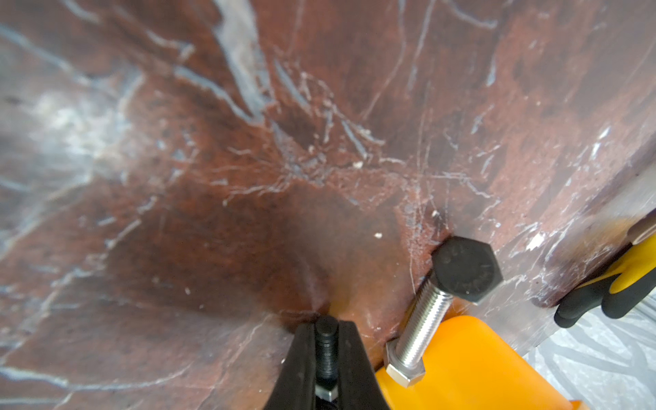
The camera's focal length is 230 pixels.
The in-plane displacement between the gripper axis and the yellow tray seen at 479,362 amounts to 8.7cm right and 4.5cm down.
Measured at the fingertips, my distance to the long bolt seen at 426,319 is 5.5cm.
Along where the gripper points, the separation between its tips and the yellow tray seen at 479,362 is 1.6cm.
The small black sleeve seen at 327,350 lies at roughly 8.9cm from the camera.
